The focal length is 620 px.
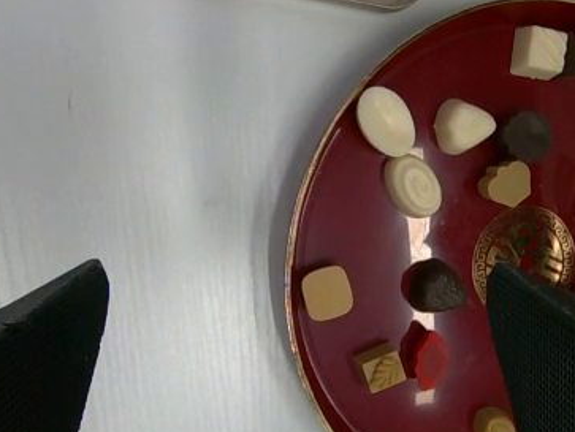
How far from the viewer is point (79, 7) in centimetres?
30.2

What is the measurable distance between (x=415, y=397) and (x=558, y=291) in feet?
0.819

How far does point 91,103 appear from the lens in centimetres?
30.7

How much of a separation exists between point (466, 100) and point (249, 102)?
0.122 metres

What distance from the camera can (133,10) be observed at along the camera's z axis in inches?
12.11

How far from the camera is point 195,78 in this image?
0.317 m

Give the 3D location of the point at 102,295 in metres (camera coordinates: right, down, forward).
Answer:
(-0.044, 0.019, 0.150)

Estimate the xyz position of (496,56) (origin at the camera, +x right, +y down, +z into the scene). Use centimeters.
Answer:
(11.9, -9.1, 34.6)

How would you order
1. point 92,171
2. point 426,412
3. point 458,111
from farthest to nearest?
point 426,412 > point 458,111 > point 92,171

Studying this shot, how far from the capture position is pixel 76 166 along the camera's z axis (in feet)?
1.012

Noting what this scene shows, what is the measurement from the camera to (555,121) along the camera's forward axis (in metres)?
0.359

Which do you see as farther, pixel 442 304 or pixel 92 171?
pixel 442 304

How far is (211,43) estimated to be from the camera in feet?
1.040

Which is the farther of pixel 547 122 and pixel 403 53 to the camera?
pixel 547 122

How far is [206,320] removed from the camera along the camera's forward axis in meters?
0.329

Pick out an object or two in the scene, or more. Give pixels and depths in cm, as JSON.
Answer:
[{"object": "red plate", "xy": [357, 216], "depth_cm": 33.7}, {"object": "chocolate", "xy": [434, 284], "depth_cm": 33.6}, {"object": "gold emblem", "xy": [523, 247], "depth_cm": 36.1}, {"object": "desk", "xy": [40, 105], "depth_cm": 30.3}]

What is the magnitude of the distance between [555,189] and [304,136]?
0.155 meters

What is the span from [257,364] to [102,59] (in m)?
0.177
